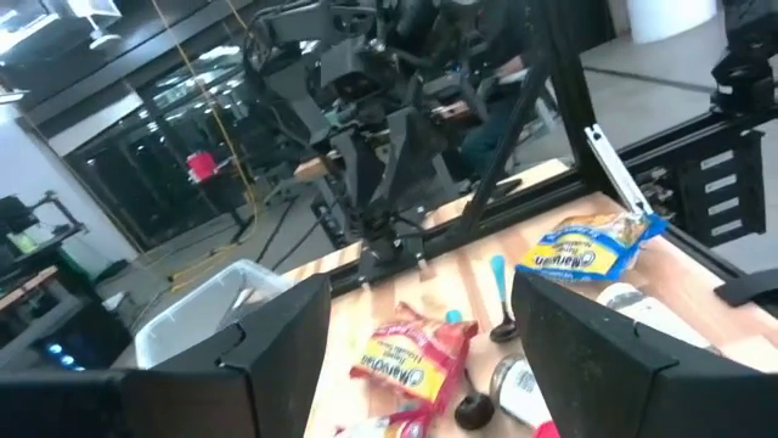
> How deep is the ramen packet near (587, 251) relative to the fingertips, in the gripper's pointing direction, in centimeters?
31.9cm.
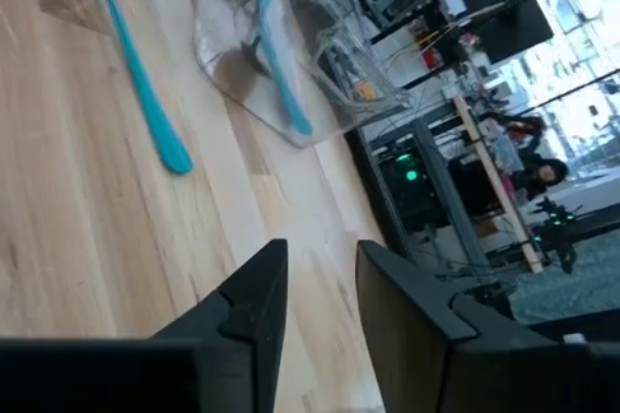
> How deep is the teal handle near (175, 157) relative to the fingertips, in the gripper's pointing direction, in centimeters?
13.7cm.
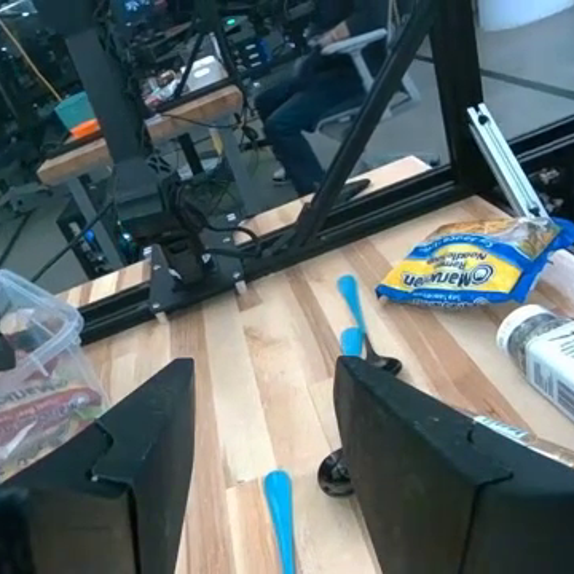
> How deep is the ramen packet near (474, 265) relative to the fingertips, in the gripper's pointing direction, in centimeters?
33.5cm.
